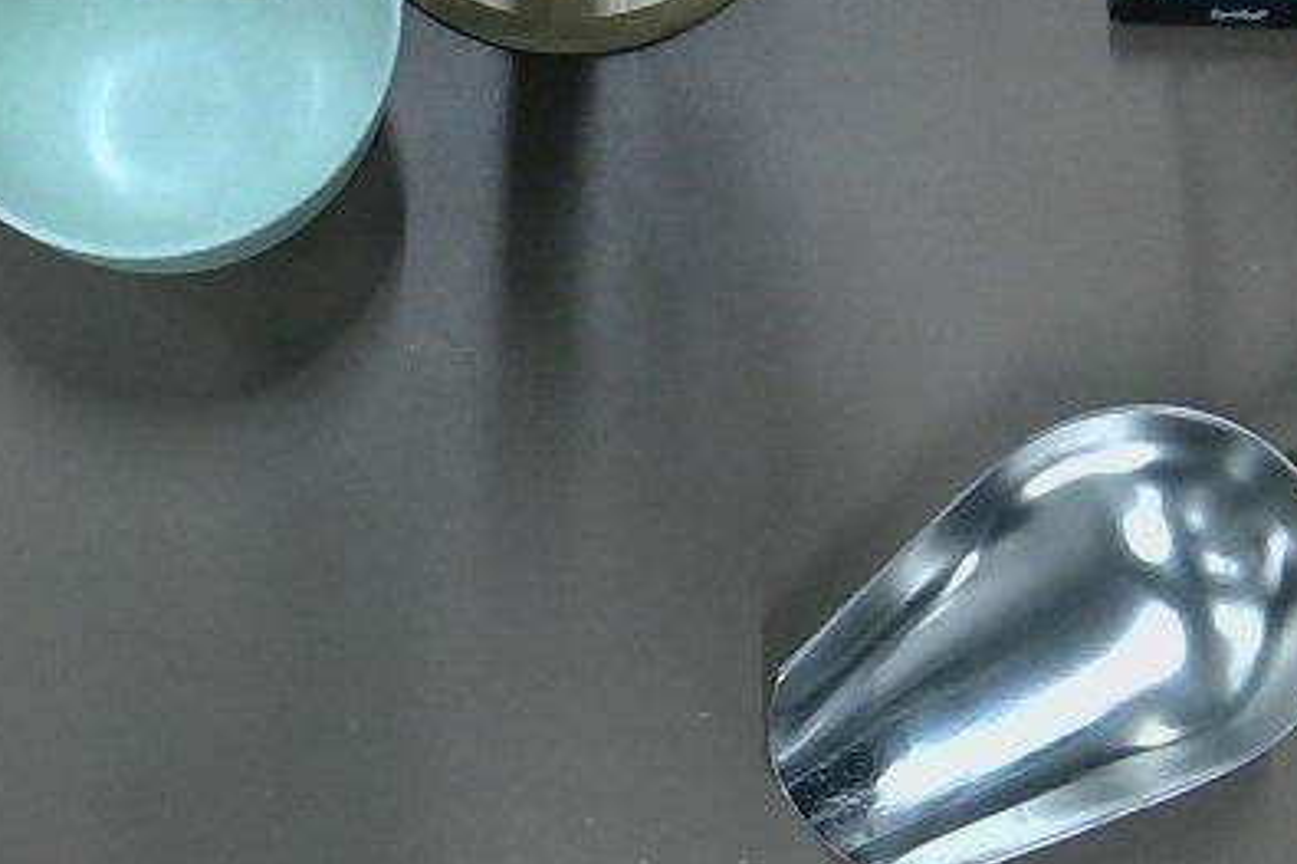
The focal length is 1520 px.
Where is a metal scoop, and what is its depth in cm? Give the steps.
Location: (1058, 645)
Opposite edges: (1082, 414), (1225, 774)
Apparent size = sqrt((1225 - 1082)^2 + (774 - 414)^2) = 387 px
Actual size: about 9.9 cm
Distance = focal length * actual size / apparent size = 1520 * 9.9 / 387 = 38.9 cm
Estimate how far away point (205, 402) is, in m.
0.444
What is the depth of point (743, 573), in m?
0.429
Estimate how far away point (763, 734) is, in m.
0.423
